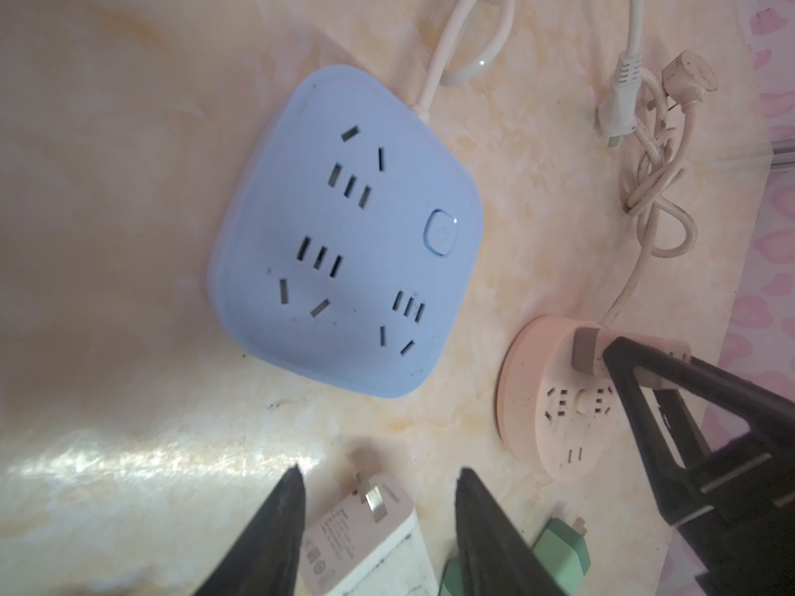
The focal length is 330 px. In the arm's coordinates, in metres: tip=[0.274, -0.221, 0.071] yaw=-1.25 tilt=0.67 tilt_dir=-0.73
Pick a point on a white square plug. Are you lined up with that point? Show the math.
White square plug: pixel (362, 536)
Where the gripper would land, going straight down: (299, 402)
Offset right in the image: about 0.018 m
Offset up in the image: about -0.054 m
Image right, in the arm's axes = (cos(yaw), sin(yaw)) = (cos(-1.25), sin(-1.25)) = (0.315, -0.949)
Image up, in the arm's axes = (-sin(yaw), cos(yaw)) = (0.949, 0.315)
Move = offset right * image right + offset up * image up = 0.018 * (0.315, -0.949) + (-0.054) * (0.949, 0.315) = (-0.046, -0.034) m
Goal = tip + move = (0.274, -0.221) + (-0.046, -0.034) = (0.228, -0.255) m
Length of the move = sqrt((-0.046)^2 + (-0.034)^2) = 0.057 m
Lined up (within 0.02 m)? 0.057 >= 0.02, so no
